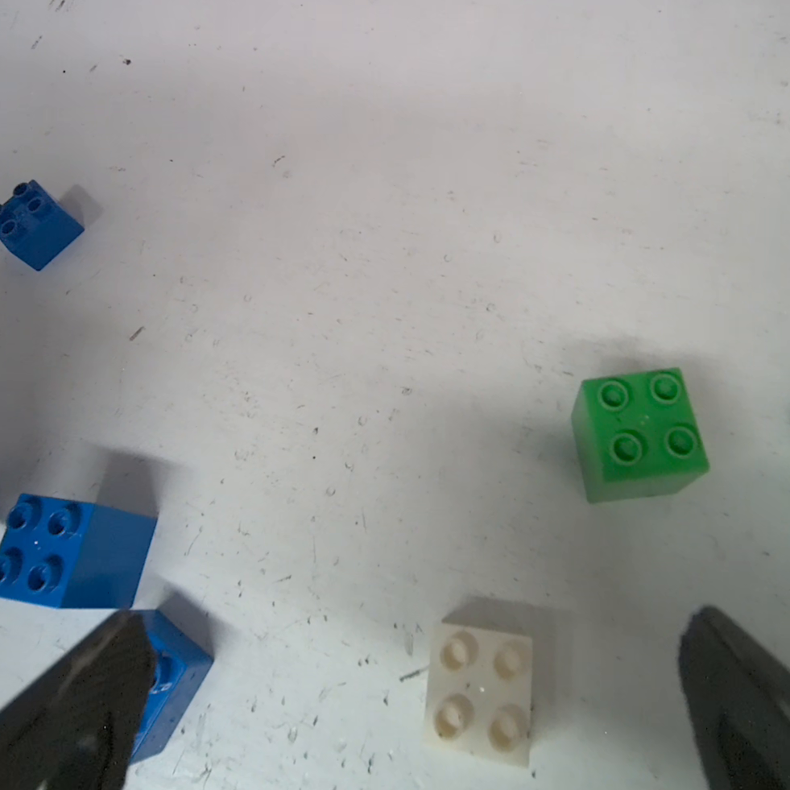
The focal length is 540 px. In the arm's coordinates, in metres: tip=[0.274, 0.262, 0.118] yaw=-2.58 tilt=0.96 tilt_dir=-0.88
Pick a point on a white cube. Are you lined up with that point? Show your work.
White cube: pixel (482, 682)
Going straight down, the gripper lands at: (469, 636)
Error right in the image ≈ 0.004 m
Error up in the image ≈ -0.012 m
Image right, in the arm's axes = (cos(yaw), sin(yaw)) = (cos(-2.58), sin(-2.58)) = (-0.846, -0.533)
Image up, in the arm's axes = (-sin(yaw), cos(yaw)) = (0.533, -0.846)
Move = error right * image right + error up * image up = 0.004 * (-0.846, -0.533) + (-0.012) * (0.533, -0.846) = (-0.010, 0.008) m
Target = tip + move = (0.274, 0.262) + (-0.010, 0.008) = (0.264, 0.270) m
Length of the move = sqrt((-0.010)^2 + 0.008^2) = 0.013 m
Lined up (within 0.02 m)? 0.013 < 0.02, so yes
